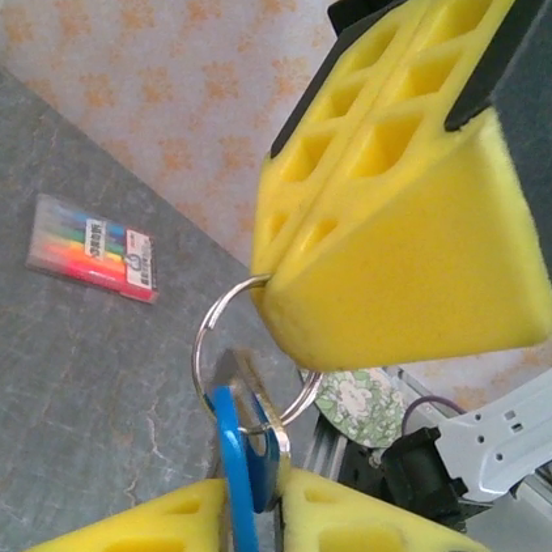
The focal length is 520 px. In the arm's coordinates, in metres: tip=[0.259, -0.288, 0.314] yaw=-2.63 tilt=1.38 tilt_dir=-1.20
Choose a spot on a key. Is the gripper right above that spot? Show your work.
Key: at (279, 442)
Where the gripper would land: (259, 496)
Offset right in the image ~ -0.009 m, ignoring height (the point only appears right of the landing spot because of the viewpoint)
Offset up in the image ~ -0.003 m
Image right, in the arm's axes = (cos(yaw), sin(yaw)) = (cos(-2.63), sin(-2.63)) = (-0.872, -0.490)
Image up, in the arm's axes = (-sin(yaw), cos(yaw)) = (0.490, -0.872)
Move = offset right * image right + offset up * image up = -0.009 * (-0.872, -0.490) + (-0.003) * (0.490, -0.872) = (0.006, 0.007) m
New position = tip + move = (0.259, -0.288) + (0.006, 0.007) = (0.265, -0.281) m
Distance to move = sqrt(0.006**2 + 0.007**2) = 0.009 m
Lined up (within 0.02 m)? 0.009 < 0.02, so yes
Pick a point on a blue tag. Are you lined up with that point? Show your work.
Blue tag: at (238, 514)
Where the gripper would land: (259, 496)
Offset right in the image ~ -0.014 m
Offset up in the image ~ -0.014 m
Image right, in the arm's axes = (cos(yaw), sin(yaw)) = (cos(-2.63), sin(-2.63)) = (-0.872, -0.490)
Image up, in the arm's axes = (-sin(yaw), cos(yaw)) = (0.490, -0.872)
Move = offset right * image right + offset up * image up = -0.014 * (-0.872, -0.490) + (-0.014) * (0.490, -0.872) = (0.005, 0.019) m
New position = tip + move = (0.259, -0.288) + (0.005, 0.019) = (0.264, -0.269) m
Distance to move = sqrt(0.005**2 + 0.019**2) = 0.01965 m
Lined up (within 0.02 m)? 0.01965 < 0.02, so yes
